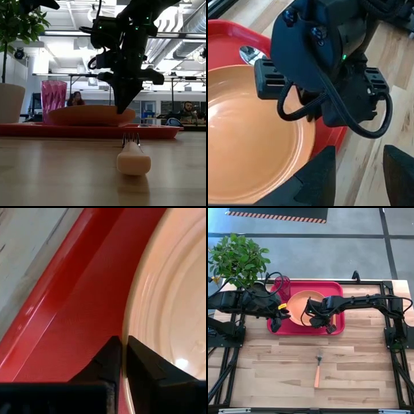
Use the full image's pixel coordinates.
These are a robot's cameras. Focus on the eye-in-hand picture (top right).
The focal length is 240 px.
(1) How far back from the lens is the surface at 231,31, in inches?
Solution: 20.5
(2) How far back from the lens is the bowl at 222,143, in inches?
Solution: 14.4
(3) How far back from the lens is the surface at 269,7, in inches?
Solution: 23.5
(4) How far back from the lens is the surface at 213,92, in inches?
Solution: 15.8
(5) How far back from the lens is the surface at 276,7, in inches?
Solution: 23.6
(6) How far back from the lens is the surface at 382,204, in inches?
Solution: 14.7
